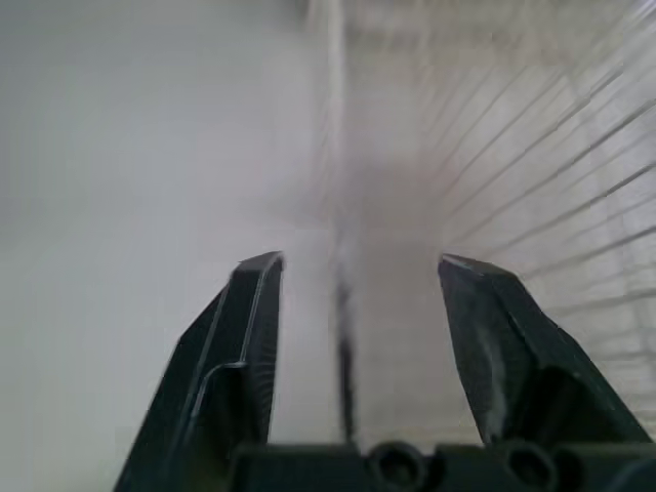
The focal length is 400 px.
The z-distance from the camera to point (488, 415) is 7 cm.
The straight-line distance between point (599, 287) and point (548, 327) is 19 cm.
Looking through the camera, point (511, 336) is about 7 cm away.
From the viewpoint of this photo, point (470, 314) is 8 cm away.
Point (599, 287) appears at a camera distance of 22 cm.
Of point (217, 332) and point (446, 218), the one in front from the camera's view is point (217, 332).
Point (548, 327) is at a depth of 7 cm.
